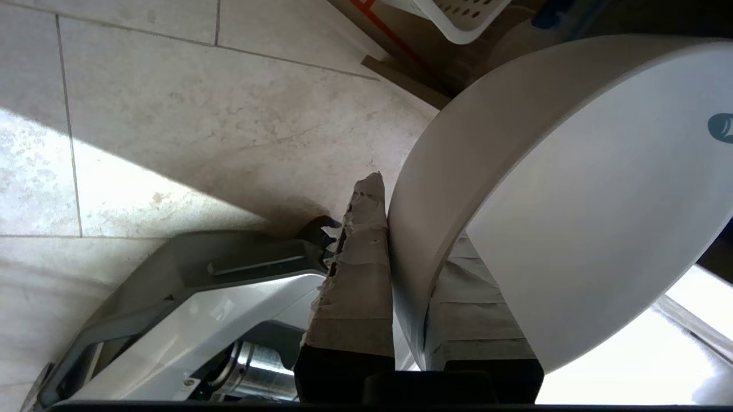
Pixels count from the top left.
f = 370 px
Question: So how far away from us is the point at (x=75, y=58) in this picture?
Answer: 0.481m

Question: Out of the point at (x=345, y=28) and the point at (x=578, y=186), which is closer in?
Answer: the point at (x=578, y=186)

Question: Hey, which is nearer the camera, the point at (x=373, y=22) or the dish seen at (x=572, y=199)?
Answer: the dish seen at (x=572, y=199)

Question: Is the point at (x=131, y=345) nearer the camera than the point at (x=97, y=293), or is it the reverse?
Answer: the point at (x=131, y=345)

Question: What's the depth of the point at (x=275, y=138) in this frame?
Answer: 0.629m

